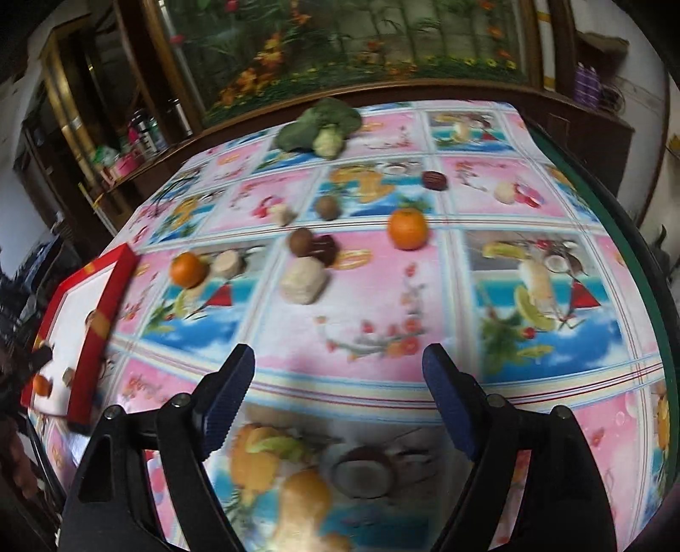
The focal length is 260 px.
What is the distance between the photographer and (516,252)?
166mm

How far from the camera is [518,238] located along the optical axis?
0.174m

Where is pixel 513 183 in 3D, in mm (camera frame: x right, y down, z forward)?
(191, -104, 223)

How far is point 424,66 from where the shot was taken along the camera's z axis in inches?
31.87

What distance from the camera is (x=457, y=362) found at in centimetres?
13.0

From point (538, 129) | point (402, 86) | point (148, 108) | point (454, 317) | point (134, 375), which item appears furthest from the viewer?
point (148, 108)

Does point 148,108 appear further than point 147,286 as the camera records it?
Yes

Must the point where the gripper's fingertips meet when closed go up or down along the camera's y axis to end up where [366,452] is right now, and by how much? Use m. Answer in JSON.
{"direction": "down", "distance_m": 0.050}

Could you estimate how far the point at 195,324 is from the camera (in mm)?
194

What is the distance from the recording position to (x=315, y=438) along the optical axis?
0.120m

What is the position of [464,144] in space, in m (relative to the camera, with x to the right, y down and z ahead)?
(0.180, -0.193, 0.303)

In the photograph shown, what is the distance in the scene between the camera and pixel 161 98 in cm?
100.4

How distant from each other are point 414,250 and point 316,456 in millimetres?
155

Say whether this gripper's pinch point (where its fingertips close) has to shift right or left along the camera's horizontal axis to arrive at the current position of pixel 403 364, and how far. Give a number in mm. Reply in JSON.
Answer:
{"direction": "right", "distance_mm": 36}

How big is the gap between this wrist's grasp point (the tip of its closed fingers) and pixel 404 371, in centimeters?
3.9

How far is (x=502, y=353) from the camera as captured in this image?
12.4 centimetres

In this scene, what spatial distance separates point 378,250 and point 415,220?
3.8 cm

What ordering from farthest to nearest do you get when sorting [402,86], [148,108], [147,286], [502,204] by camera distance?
[148,108], [402,86], [147,286], [502,204]

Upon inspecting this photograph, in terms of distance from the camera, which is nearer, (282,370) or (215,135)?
(282,370)

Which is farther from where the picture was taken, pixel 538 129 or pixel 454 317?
pixel 538 129

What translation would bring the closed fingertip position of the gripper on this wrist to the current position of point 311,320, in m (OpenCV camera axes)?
(-0.018, -0.010, 0.043)

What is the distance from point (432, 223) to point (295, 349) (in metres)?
0.148

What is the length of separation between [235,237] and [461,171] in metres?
0.261

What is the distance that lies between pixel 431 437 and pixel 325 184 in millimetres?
270

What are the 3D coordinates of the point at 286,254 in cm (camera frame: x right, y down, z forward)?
(-4.3, -2.2, 22.2)

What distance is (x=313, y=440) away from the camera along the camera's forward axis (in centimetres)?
12.0

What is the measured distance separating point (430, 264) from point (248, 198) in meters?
0.248
